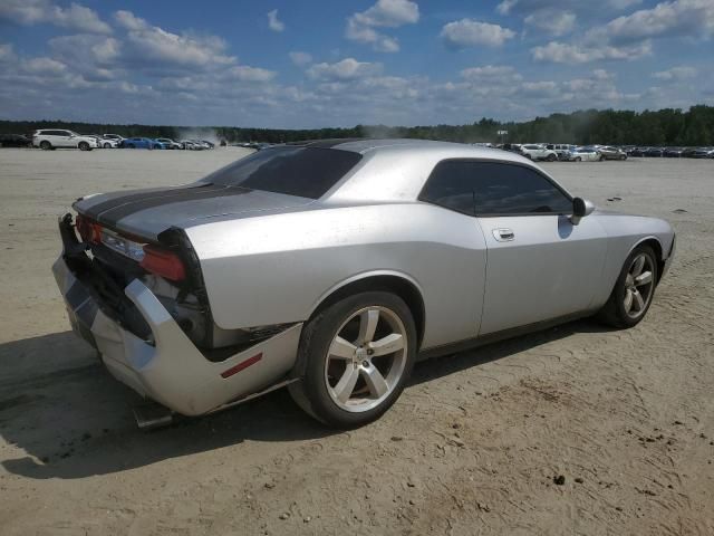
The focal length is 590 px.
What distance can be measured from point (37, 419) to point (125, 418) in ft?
1.54

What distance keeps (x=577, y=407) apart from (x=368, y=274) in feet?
5.28

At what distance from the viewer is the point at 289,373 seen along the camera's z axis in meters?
2.98

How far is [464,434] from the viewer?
323 cm

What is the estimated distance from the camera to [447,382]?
3.91m

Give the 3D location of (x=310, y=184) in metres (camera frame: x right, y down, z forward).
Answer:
(-0.26, -0.47, 3.38)

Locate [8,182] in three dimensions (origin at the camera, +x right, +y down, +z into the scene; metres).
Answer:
(-9.73, -2.38, 16.53)

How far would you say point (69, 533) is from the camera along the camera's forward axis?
7.83 ft

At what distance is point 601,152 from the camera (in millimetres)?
55812

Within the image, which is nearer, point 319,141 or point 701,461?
point 701,461

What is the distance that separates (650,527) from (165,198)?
288 cm

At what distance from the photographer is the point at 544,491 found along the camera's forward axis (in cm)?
275

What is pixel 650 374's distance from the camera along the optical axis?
412cm

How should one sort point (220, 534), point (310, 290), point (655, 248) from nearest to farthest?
point (220, 534) → point (310, 290) → point (655, 248)

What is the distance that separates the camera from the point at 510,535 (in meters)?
2.45

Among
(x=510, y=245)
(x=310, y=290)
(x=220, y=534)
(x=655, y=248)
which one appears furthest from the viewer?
(x=655, y=248)

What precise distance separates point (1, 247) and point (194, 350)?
6.17 meters

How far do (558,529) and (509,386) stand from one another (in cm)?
141

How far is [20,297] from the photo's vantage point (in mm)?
5387

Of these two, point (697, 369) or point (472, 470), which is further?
point (697, 369)

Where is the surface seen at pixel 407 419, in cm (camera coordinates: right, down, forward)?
(29, 87, 340)

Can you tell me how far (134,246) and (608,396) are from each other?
296 centimetres

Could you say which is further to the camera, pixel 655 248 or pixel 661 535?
pixel 655 248
